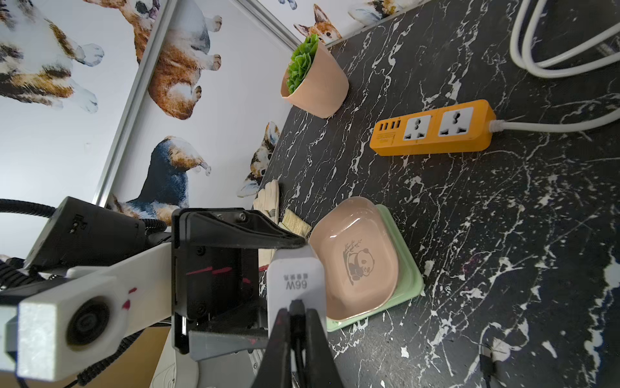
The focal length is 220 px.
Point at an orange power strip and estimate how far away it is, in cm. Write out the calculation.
Pixel: (446, 130)
Endpoints: (428, 111), (437, 153)
Apparent span = √((437 − 428)² + (153 − 111)²) = 43 px
Real span ≈ 5.7 cm
Distance from the camera = focal length × real span / apparent span = 220 × 5.7 / 43 = 29.2 cm
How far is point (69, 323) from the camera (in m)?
0.087
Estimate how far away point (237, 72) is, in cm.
72.2
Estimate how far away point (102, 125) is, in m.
0.586
